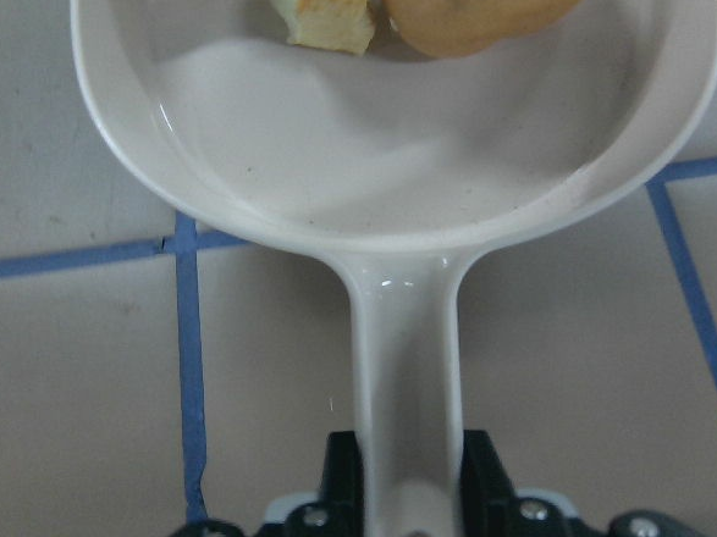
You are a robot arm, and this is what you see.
What's the depth of point column 302, row 131 in this frame (cm)? -> roughly 22.1 cm
Point column 469, row 535 and point column 341, row 192: how much farther off is the second one (cm)? -> roughly 7.2 cm
What's the range from the camera to point column 367, row 438 (cm)? -> roughly 15.0 cm
Let me check the distance from point column 469, row 535 to point column 550, row 264. Use cm. -> roughly 17.5 cm
Judging from the image, how far is point column 216, row 38 from point column 367, row 438 (cm)? -> roughly 16.7 cm
Is point column 216, row 38 farther from the camera than point column 33, row 287? -> nope
